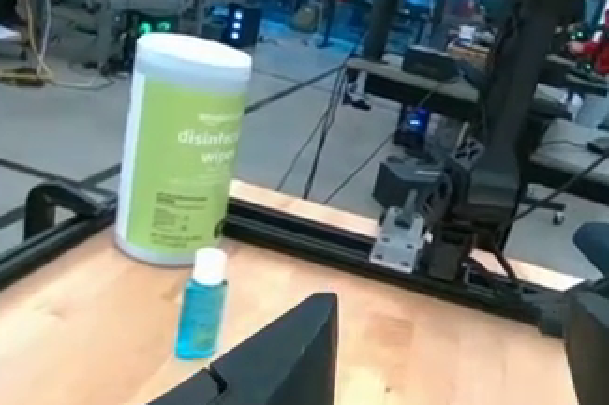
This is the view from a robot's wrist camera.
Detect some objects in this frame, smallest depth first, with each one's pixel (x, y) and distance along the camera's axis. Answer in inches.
small blue bottle: [203, 302], 18.4 in
green disinfecting wipes container: [188, 94], 21.2 in

